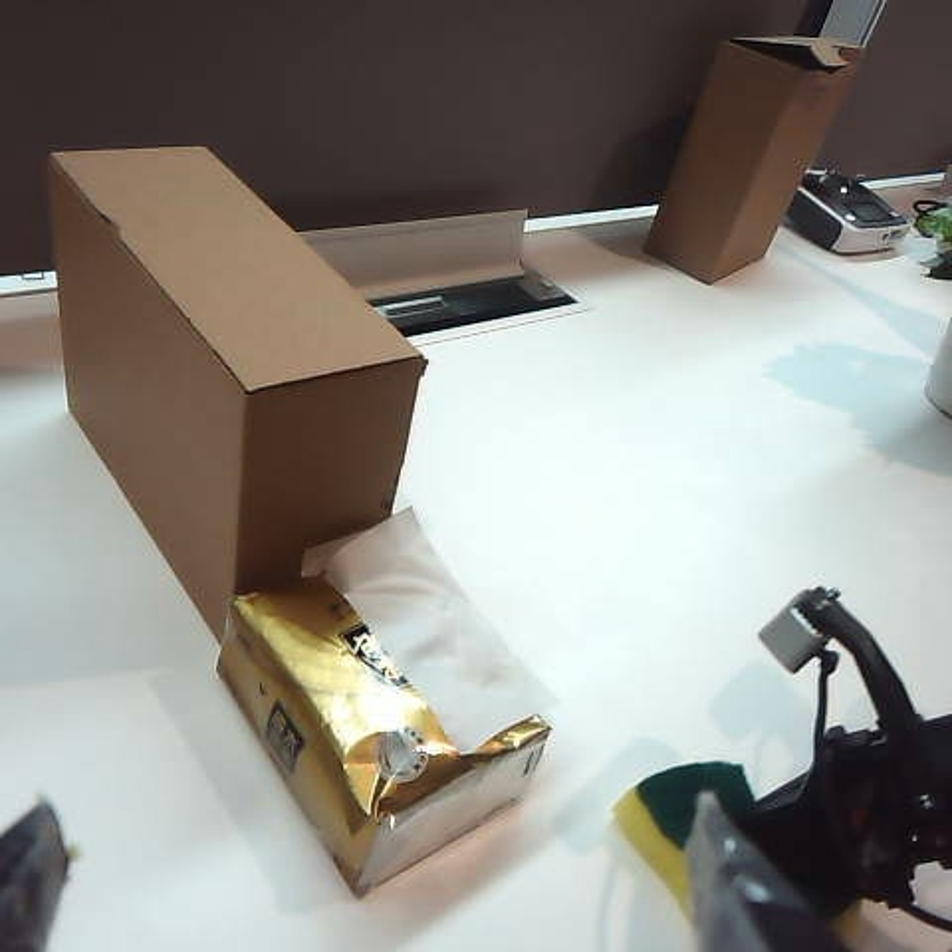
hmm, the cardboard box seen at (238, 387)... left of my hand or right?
Left.
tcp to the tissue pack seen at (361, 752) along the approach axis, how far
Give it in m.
~0.211 m.
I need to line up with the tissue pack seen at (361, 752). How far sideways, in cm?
Left: 3.5 cm.
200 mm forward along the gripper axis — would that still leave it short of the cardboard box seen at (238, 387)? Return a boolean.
True
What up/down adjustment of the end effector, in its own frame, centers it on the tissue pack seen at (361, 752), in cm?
Down: 20.5 cm.
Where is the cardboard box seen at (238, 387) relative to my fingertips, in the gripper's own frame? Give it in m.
Left: 0.085 m / down: 0.067 m / forward: 0.276 m.
